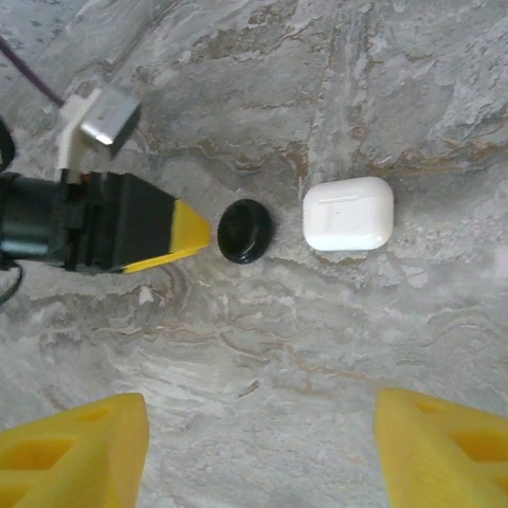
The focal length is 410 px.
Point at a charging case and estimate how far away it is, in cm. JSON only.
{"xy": [348, 214], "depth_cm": 25.2}
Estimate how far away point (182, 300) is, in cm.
36.6
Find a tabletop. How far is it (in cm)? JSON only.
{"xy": [466, 94], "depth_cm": 23.5}
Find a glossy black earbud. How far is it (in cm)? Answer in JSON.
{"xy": [243, 232], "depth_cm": 30.2}
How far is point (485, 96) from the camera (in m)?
0.229
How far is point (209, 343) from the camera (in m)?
0.341
